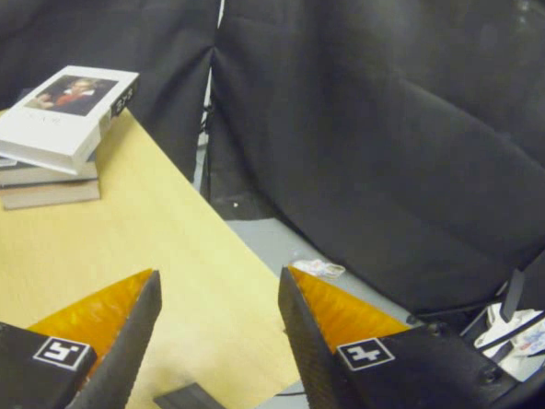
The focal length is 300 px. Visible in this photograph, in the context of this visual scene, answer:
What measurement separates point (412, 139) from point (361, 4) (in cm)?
42.0

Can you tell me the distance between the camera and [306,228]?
1.22 meters

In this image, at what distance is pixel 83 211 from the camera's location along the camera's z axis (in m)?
0.35

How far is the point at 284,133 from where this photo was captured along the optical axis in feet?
3.21

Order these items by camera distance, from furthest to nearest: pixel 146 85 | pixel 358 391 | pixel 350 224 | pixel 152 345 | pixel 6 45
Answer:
1. pixel 350 224
2. pixel 146 85
3. pixel 6 45
4. pixel 152 345
5. pixel 358 391

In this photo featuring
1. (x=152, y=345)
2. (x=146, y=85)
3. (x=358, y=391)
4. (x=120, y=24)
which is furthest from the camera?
(x=146, y=85)

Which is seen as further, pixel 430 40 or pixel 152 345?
pixel 430 40

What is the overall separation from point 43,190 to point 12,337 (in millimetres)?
356

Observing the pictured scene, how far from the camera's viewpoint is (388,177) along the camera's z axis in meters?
0.86

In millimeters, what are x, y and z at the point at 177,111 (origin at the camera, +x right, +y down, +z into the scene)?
(-330, -376, 992)

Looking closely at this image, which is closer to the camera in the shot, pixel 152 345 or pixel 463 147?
pixel 152 345

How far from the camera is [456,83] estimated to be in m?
0.59

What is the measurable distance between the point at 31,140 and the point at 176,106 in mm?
766

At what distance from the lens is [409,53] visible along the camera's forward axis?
61.3cm

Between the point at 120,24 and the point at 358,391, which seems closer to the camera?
the point at 358,391

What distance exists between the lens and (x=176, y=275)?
13.32 inches

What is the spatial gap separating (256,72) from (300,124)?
23.9 centimetres

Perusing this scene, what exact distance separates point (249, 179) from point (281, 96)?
44.9 centimetres

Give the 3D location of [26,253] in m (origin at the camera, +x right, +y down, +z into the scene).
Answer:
(-0.303, 0.080, 0.283)

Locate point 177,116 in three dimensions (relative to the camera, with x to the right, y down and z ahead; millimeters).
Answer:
(-334, -361, 1005)

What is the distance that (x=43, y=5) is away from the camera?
40.5cm

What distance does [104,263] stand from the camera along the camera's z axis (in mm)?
318

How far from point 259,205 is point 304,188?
0.33 meters
